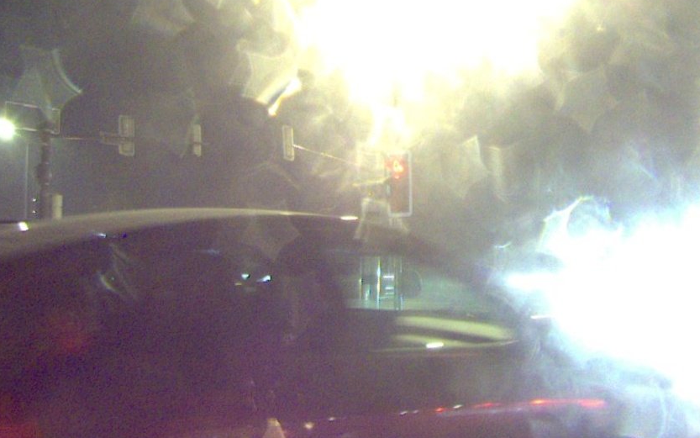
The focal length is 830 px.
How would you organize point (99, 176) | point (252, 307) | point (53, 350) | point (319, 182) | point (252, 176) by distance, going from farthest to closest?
point (99, 176) > point (252, 176) > point (319, 182) > point (53, 350) > point (252, 307)

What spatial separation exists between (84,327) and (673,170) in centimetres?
4479

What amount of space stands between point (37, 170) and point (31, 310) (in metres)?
25.3

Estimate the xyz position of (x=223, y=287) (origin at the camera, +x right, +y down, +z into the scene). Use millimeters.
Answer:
(-418, 217, 2719)

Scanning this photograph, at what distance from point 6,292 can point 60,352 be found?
1578mm

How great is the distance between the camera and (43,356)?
3.73 m

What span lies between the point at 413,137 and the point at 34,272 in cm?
1562

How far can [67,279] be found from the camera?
2.38 meters

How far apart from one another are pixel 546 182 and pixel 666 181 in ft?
22.3

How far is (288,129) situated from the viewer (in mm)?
33557

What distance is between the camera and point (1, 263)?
2.29 m

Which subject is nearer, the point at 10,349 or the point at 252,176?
the point at 10,349

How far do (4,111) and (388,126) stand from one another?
1415 centimetres

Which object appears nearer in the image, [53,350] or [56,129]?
[53,350]

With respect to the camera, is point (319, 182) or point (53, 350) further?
point (319, 182)

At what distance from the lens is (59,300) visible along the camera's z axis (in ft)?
7.40

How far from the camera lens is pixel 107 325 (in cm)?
373

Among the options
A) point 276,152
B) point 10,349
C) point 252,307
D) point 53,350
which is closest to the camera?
point 252,307

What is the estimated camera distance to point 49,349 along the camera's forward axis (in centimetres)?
370

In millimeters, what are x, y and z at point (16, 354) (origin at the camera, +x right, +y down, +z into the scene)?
(-1456, 568, 3550)

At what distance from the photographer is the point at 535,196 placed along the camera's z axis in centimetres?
4964

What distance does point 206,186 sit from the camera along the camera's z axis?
53.1 meters

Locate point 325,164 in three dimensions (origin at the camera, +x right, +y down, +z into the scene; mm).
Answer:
(-1519, -3135, 49486)
